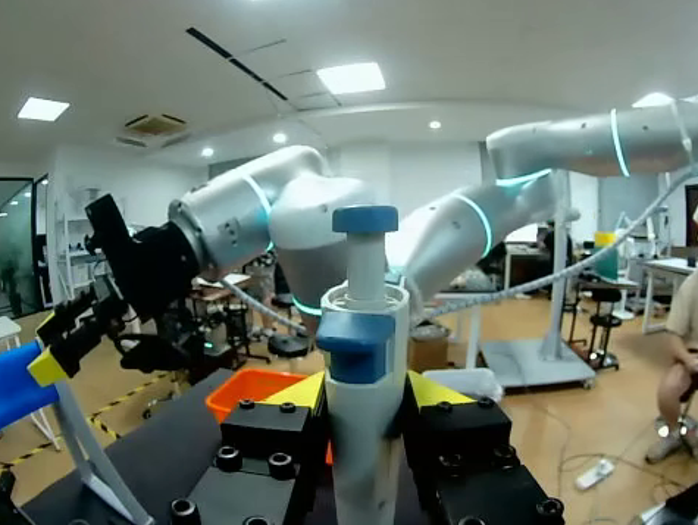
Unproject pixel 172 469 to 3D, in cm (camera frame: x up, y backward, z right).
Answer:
(-34.0, -36.8, -29.5)

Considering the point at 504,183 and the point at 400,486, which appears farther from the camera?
the point at 504,183

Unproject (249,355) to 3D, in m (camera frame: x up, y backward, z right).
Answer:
(-0.806, -2.544, -0.874)

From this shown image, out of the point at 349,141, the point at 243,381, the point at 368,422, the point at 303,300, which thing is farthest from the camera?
the point at 349,141

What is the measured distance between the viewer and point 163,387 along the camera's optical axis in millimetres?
1952

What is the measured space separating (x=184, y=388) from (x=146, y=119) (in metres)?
3.249

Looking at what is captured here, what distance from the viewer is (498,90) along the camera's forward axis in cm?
284.4

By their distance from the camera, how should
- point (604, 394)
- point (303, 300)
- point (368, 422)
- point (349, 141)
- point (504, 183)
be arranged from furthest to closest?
point (349, 141), point (604, 394), point (504, 183), point (303, 300), point (368, 422)

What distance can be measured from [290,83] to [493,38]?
203.0 centimetres

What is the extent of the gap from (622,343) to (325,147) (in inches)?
207.74

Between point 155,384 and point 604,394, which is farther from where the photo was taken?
point 155,384

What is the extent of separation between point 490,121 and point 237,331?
4062 millimetres

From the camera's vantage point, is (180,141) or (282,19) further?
(180,141)

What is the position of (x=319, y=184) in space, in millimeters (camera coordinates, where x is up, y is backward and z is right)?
(68, -269, -26)

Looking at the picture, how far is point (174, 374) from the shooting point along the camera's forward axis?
1.616 m

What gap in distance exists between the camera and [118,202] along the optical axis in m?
3.900

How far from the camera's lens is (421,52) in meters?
2.230

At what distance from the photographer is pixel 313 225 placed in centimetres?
23.5

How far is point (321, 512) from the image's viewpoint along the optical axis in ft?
1.057

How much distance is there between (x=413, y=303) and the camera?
0.999 ft

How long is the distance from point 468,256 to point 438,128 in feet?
14.825

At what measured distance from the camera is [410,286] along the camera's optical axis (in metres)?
0.300

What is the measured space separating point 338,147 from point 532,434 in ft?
16.665
